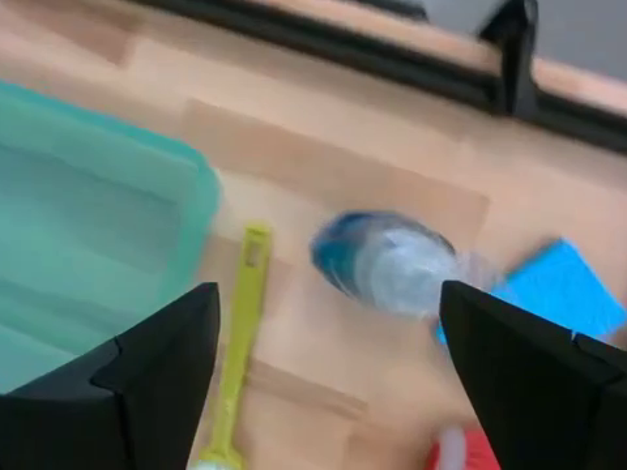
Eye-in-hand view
Input: How far is the point at (613, 95) from where the picture was taken?
Options: 28.0 cm | 53.1 cm
Output: 28.0 cm
Input: Could you check if the point at (320, 363) is closer to the camera than 70 cm?
Options: No | Yes
Output: Yes
Input: Guess how far the point at (480, 285) is from the lens.
Options: 29.3 cm | 159.7 cm | 51.5 cm | 90.7 cm
Output: 29.3 cm
Input: Estimate the distance from the camera to the point at (39, 306).
Options: 31.8 cm | 45.9 cm | 66.3 cm
Output: 31.8 cm
Input: Looking at this photo, would you say the point at (290, 171) is nearer to the camera than the point at (136, 436)?
Options: Yes | No
Output: No
Input: From this vantage point, how far off is the point at (18, 72)?
Options: 31.4 cm | 14.7 cm
Output: 31.4 cm
